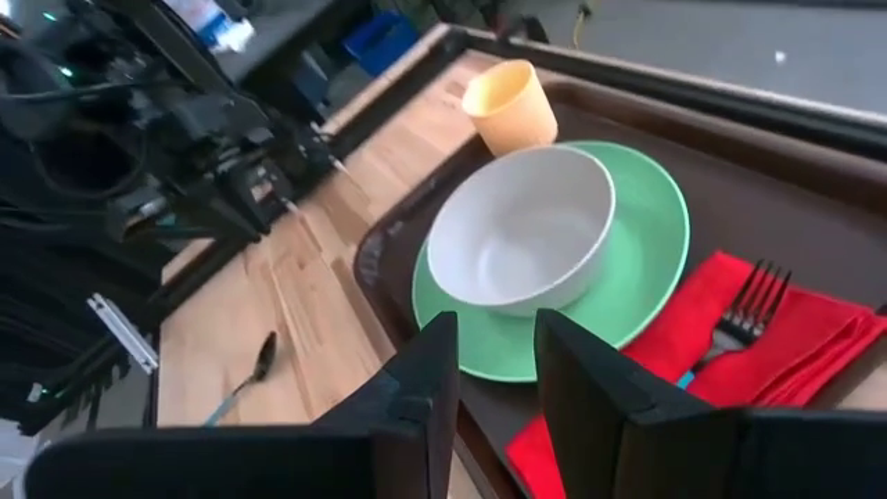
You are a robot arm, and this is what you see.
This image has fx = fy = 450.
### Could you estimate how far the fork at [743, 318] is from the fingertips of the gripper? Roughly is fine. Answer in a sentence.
Right now, the fork at [743, 318] is 27 centimetres from the gripper tips.

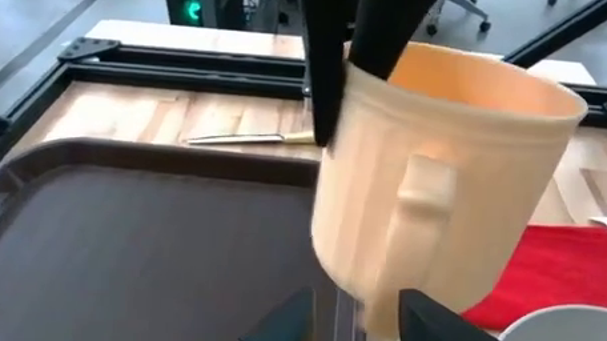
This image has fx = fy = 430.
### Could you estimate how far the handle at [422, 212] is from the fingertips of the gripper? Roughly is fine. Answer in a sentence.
Right now, the handle at [422, 212] is 4 centimetres from the gripper tips.

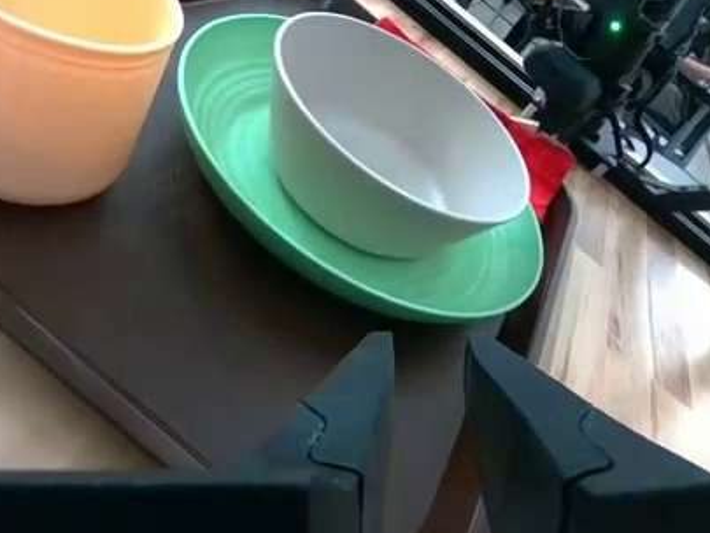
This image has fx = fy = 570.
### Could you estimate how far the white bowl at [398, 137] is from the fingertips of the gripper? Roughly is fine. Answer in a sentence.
Right now, the white bowl at [398, 137] is 32 centimetres from the gripper tips.

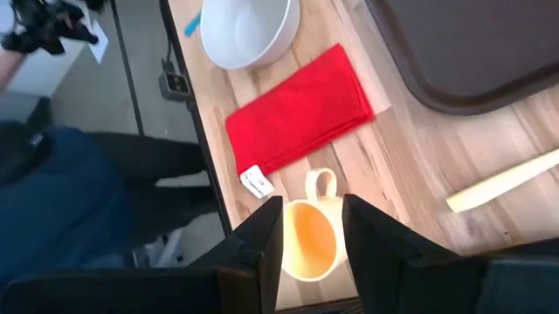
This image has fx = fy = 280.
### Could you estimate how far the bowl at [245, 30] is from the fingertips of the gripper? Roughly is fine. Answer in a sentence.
Right now, the bowl at [245, 30] is 43 centimetres from the gripper tips.

